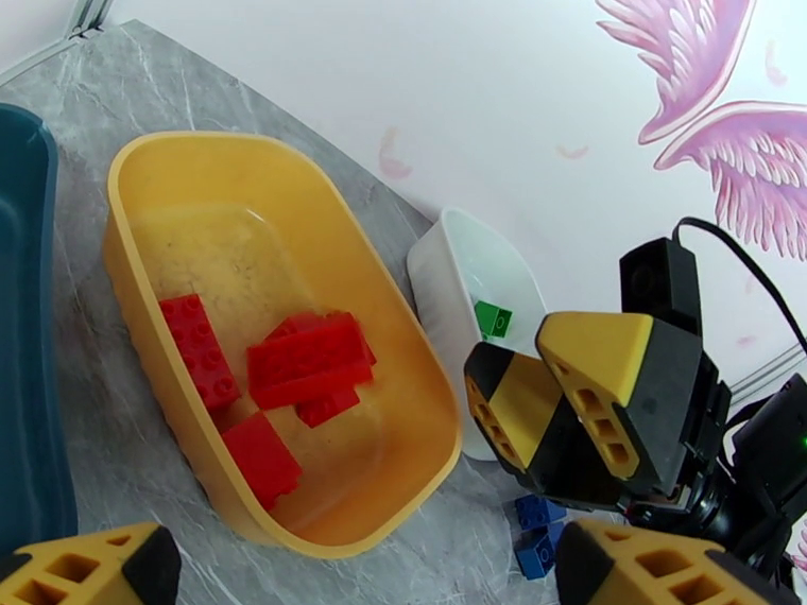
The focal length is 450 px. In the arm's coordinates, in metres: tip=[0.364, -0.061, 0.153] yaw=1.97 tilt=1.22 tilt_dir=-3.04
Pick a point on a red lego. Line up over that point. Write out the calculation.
Red lego: at (183, 312)
Spot straight below the gripper: (184, 569)
Error right in the picture: about -0.033 m
Error up in the picture: about 0.129 m
Picture right, in the arm's axes = (cos(yaw), sin(yaw)) = (cos(1.97), sin(1.97)) = (-0.389, 0.921)
Picture up, in the arm's axes = (-sin(yaw), cos(yaw)) = (-0.921, -0.389)
Move = error right * picture right + error up * picture up = -0.033 * (-0.389, 0.921) + 0.129 * (-0.921, -0.389) = (-0.106, -0.081) m
New position = tip + move = (0.364, -0.061) + (-0.106, -0.081) = (0.258, -0.142) m
Length of the move = sqrt((-0.106)^2 + (-0.081)^2) = 0.133 m
Lined up already (within 0.02 m)? 0.133 >= 0.02, so no
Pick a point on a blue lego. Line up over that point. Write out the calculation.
Blue lego: at (536, 554)
Spot straight below the gripper: (184, 569)
Error right in the picture: about 0.283 m
Error up in the picture: about 0.028 m
Picture right, in the arm's axes = (cos(yaw), sin(yaw)) = (cos(1.97), sin(1.97)) = (-0.389, 0.921)
Picture up, in the arm's axes = (-sin(yaw), cos(yaw)) = (-0.921, -0.389)
Move = error right * picture right + error up * picture up = 0.283 * (-0.389, 0.921) + 0.028 * (-0.921, -0.389) = (-0.136, 0.250) m
New position = tip + move = (0.364, -0.061) + (-0.136, 0.250) = (0.228, 0.189) m
Length of the move = sqrt((-0.136)^2 + 0.250^2) = 0.285 m
Lined up already (within 0.02 m)? 0.285 >= 0.02, so no
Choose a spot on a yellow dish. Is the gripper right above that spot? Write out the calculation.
Yellow dish: at (229, 218)
Spot straight below the gripper: (184, 569)
Error right in the picture: about -0.021 m (as if seen from straight overhead; perspective puts the point's pixel right of the landing spot)
Error up in the picture: about 0.233 m
Picture right, in the arm's axes = (cos(yaw), sin(yaw)) = (cos(1.97), sin(1.97)) = (-0.389, 0.921)
Picture up, in the arm's axes = (-sin(yaw), cos(yaw)) = (-0.921, -0.389)
Move = error right * picture right + error up * picture up = -0.021 * (-0.389, 0.921) + 0.233 * (-0.921, -0.389) = (-0.206, -0.110) m
New position = tip + move = (0.364, -0.061) + (-0.206, -0.110) = (0.158, -0.171) m
Length of the move = sqrt((-0.206)^2 + (-0.110)^2) = 0.234 m
Lined up (within 0.02 m)? 0.234 >= 0.02, so no
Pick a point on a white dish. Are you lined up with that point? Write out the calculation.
White dish: at (451, 276)
Spot straight below the gripper: (184, 569)
Error right in the picture: about 0.154 m
Error up in the picture: about 0.241 m
Picture right, in the arm's axes = (cos(yaw), sin(yaw)) = (cos(1.97), sin(1.97)) = (-0.389, 0.921)
Picture up, in the arm's axes = (-sin(yaw), cos(yaw)) = (-0.921, -0.389)
Move = error right * picture right + error up * picture up = 0.154 * (-0.389, 0.921) + 0.241 * (-0.921, -0.389) = (-0.282, 0.048) m
New position = tip + move = (0.364, -0.061) + (-0.282, 0.048) = (0.082, -0.013) m
Length of the move = sqrt((-0.282)^2 + 0.048^2) = 0.286 m
Lined up (within 0.02 m)? 0.286 >= 0.02, so no
